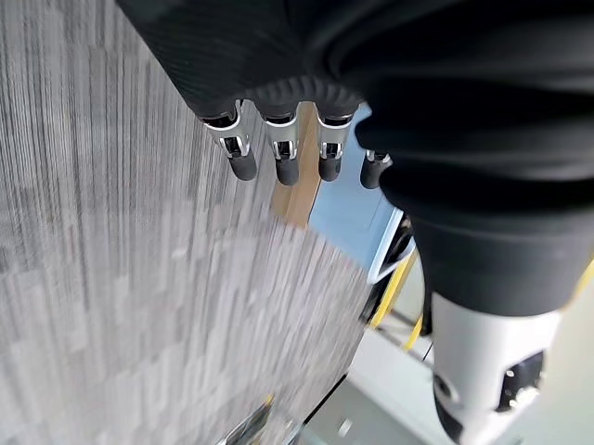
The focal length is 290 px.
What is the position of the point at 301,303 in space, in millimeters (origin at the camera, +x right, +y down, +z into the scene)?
(-12, 325, 1459)

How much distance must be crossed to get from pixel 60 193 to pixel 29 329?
0.301m

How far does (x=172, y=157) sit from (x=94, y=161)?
141 millimetres

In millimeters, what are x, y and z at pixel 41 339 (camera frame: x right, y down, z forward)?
(-550, 212, 608)

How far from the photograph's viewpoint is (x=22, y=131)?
0.431m

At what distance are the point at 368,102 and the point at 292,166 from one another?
0.403ft

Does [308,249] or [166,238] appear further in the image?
[308,249]

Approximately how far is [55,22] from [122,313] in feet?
1.961

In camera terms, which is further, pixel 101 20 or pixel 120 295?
pixel 120 295

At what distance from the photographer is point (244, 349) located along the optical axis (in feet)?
4.135

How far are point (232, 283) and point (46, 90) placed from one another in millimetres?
682

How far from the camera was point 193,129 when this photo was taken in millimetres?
624

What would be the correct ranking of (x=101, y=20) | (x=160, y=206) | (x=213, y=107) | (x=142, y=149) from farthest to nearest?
(x=160, y=206) → (x=142, y=149) → (x=101, y=20) → (x=213, y=107)

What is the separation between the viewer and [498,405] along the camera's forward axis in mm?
73

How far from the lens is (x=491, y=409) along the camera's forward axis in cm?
7.4

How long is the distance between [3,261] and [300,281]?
3.285 feet

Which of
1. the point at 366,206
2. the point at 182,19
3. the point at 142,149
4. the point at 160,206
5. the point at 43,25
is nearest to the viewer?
the point at 182,19

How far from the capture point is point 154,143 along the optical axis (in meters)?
0.578

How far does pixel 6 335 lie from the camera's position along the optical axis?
0.550m

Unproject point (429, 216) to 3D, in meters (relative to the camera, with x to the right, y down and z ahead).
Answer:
(0.026, -0.005, 0.061)

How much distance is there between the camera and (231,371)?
4.168 feet

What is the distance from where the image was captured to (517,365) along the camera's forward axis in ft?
0.217

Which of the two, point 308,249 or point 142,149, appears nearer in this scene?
point 142,149
